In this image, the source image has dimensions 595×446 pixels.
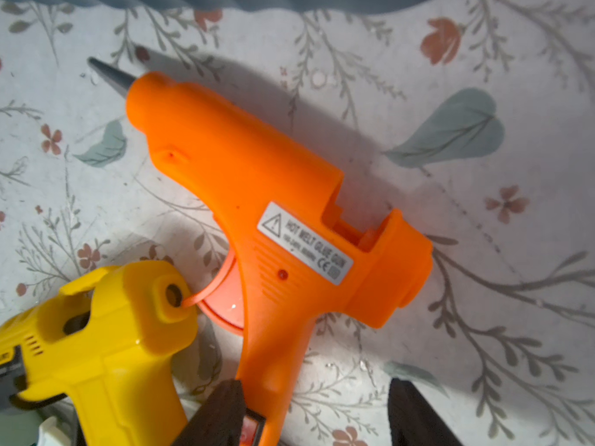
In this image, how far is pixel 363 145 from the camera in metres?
0.097

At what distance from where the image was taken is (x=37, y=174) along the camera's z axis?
140 mm

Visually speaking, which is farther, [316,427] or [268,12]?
[316,427]

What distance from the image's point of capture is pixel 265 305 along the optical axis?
0.090 m

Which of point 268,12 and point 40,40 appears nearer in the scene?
point 268,12

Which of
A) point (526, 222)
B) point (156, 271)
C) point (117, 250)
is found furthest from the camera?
point (117, 250)

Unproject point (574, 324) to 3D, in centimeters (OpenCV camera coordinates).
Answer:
(8.8, 3.0, 8.6)

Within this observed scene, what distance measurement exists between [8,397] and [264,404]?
9.9cm

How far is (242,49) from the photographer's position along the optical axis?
0.339ft

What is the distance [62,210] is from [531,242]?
0.615ft

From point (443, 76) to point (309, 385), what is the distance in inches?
4.51

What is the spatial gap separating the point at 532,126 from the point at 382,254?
0.057 m

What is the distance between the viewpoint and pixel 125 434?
0.329ft

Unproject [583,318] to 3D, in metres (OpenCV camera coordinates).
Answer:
(0.090, 0.028, 0.085)

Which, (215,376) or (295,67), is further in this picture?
(215,376)

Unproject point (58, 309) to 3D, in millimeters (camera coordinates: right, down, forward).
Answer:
(-94, 32, 120)

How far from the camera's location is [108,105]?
0.123 m

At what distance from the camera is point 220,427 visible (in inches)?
3.10

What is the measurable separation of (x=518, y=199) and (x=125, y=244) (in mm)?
151

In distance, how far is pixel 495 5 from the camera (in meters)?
0.081

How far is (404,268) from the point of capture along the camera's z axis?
0.080 metres

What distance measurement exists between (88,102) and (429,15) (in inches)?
5.14

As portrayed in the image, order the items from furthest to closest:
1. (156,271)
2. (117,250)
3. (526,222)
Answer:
(117,250) → (156,271) → (526,222)
